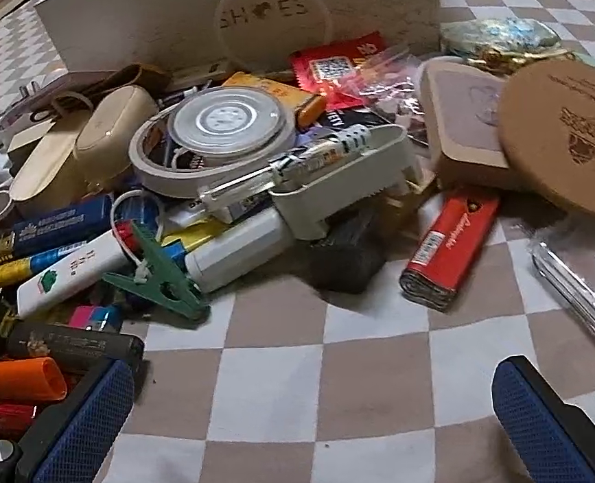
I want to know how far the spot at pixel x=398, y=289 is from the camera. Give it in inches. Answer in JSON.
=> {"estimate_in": 6.5}
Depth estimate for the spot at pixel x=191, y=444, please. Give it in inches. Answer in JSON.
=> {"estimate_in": 5.5}
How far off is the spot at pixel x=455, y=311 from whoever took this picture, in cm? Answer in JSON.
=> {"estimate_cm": 15.3}
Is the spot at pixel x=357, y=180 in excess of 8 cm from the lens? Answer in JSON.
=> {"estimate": true}
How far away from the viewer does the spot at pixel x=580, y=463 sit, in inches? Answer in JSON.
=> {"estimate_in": 2.4}
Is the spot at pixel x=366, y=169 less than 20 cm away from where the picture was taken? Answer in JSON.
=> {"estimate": true}
